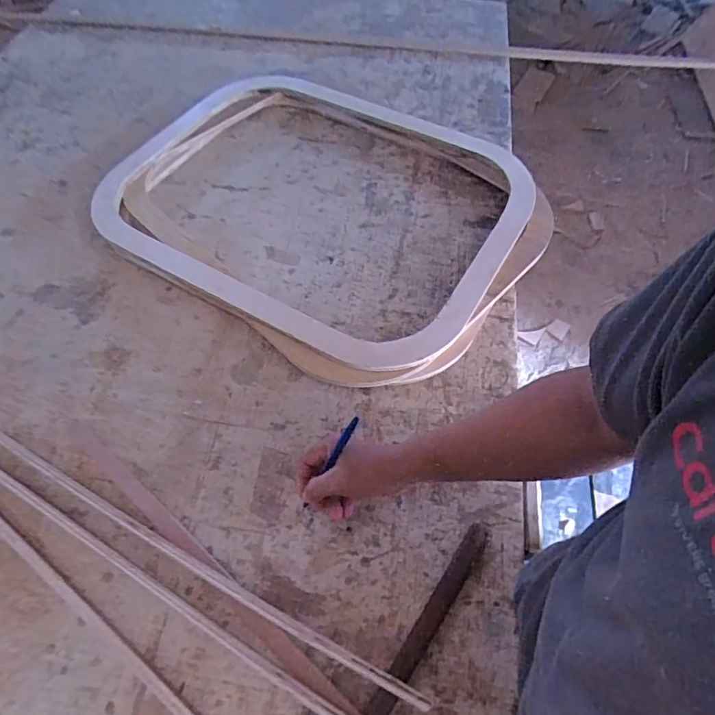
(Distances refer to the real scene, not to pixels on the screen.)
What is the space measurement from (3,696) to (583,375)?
655 mm

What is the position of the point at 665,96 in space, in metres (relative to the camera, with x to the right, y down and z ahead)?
(1.208, -1.023, 1.904)

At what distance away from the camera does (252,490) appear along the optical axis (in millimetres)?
603

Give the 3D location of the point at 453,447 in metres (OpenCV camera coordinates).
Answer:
(0.098, 0.092, 0.496)

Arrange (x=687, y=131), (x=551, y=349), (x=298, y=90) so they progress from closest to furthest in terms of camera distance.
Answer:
(x=298, y=90) → (x=551, y=349) → (x=687, y=131)

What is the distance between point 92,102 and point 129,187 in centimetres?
34.7

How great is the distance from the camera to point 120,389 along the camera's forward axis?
675 mm

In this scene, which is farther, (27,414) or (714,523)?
(27,414)

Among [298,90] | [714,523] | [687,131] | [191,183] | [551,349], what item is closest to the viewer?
[714,523]

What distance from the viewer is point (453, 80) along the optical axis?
1.019 metres

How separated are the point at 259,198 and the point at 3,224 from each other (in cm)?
43.9

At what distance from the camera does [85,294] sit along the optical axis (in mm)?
755

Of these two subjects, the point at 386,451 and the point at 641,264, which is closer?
the point at 386,451

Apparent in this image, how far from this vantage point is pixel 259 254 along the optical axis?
2.639 ft

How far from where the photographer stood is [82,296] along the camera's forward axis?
0.753 m

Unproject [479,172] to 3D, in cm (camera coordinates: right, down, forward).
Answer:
(22.2, -33.7, 88.6)

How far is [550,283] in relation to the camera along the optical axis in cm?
172.7

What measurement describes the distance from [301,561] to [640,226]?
5.778 ft

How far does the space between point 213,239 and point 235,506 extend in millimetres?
449

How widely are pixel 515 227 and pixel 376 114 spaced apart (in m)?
0.387

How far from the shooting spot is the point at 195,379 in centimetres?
68.8

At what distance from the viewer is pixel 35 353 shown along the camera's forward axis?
2.304ft
